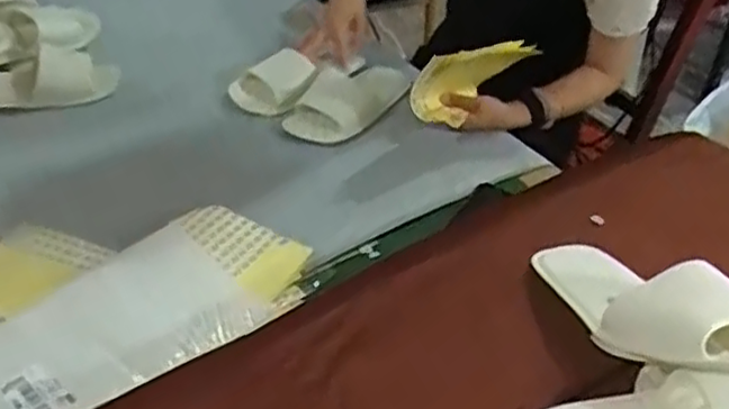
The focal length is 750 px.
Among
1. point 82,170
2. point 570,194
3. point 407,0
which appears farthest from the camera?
point 407,0

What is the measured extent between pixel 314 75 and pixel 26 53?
441 mm

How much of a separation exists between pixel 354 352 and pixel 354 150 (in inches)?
16.42

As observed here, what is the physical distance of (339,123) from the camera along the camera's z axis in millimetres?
1026

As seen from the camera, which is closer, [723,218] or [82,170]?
[723,218]

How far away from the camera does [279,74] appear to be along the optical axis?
106.5 cm

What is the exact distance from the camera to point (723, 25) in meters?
2.179

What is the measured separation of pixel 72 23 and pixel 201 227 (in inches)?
18.22

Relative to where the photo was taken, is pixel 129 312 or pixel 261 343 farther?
pixel 129 312

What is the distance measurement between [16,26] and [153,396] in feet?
2.522

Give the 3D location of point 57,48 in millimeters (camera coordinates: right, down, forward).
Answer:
(-430, -219, 1052)

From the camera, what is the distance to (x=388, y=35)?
2.063 metres

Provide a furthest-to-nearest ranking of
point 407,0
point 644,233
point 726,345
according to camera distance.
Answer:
1. point 407,0
2. point 644,233
3. point 726,345

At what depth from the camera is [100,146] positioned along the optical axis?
1058 millimetres

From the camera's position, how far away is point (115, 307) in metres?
0.770

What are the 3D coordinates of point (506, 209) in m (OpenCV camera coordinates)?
(0.155, 0.006, 0.814)

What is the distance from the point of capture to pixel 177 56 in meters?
1.304

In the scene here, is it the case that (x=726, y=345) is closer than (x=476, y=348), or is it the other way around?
(x=726, y=345)

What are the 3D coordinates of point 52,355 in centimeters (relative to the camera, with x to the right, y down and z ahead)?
(-29.9, 14.5, 71.8)

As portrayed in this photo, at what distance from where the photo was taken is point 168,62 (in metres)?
1.294

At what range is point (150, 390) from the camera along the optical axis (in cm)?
62.7

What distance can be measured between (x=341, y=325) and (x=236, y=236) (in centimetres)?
23.7

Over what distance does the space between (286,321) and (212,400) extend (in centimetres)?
10.6
